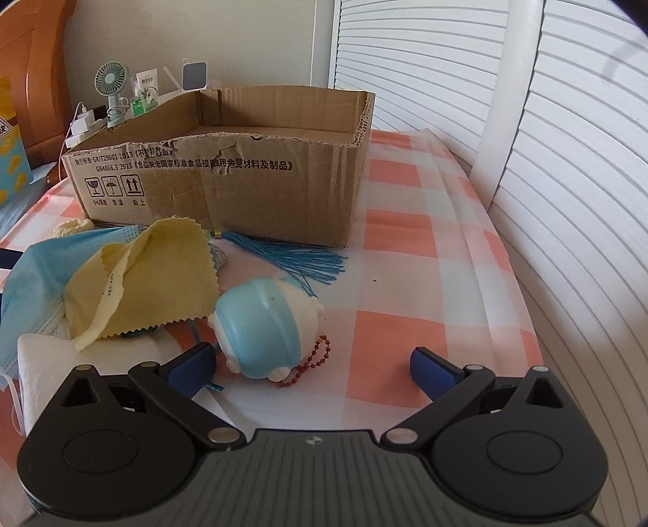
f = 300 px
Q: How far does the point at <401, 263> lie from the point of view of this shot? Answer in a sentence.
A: It's 202 mm away.
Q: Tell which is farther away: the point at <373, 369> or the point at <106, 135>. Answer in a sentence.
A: I think the point at <106, 135>.
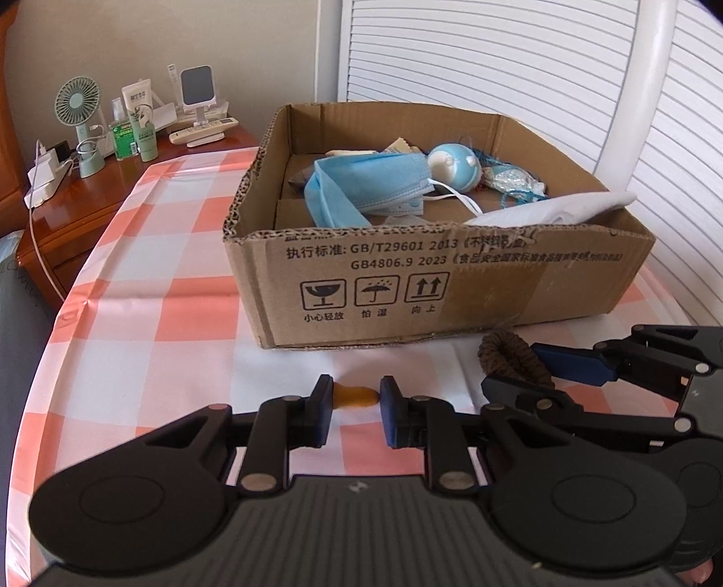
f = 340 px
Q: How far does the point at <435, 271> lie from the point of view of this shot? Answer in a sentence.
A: It's 149 mm away.
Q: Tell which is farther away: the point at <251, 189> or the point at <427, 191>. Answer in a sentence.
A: I think the point at <427, 191>.
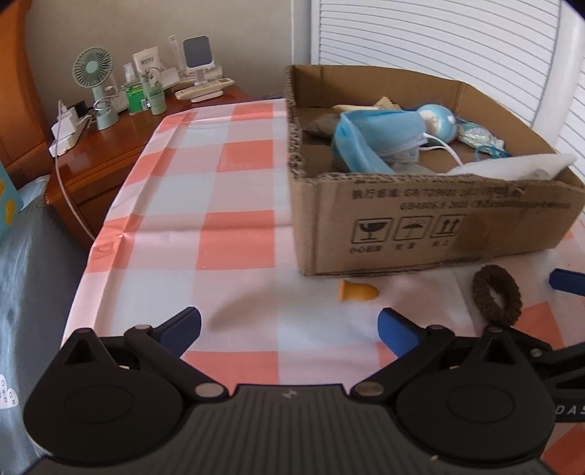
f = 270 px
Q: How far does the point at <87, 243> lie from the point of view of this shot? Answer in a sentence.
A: It's 461 mm away.
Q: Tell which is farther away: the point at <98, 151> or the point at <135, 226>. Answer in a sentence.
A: I think the point at <98, 151>.
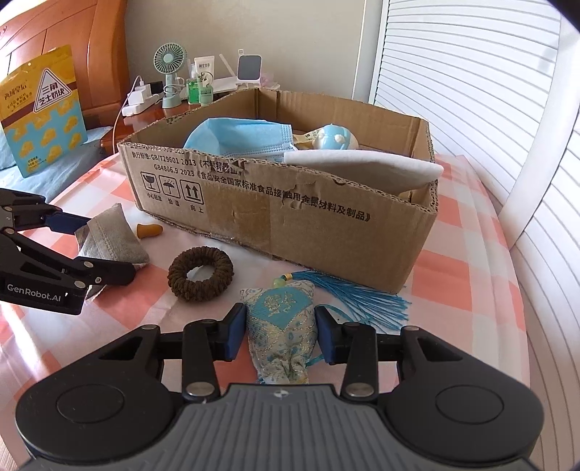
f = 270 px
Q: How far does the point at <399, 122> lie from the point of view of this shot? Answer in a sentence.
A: It's 305 mm away.
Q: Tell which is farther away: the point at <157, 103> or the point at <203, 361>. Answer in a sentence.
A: I think the point at <157, 103>.
